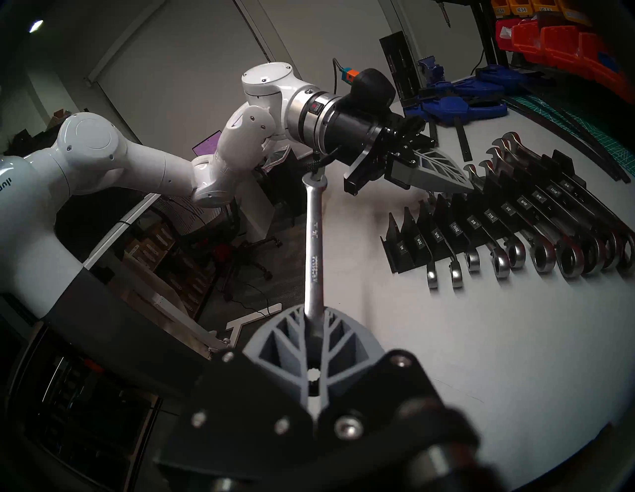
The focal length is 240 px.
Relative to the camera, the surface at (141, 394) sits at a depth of 1.4 m.
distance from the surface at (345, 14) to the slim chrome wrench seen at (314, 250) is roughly 2.4 m
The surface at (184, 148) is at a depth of 2.5 m.
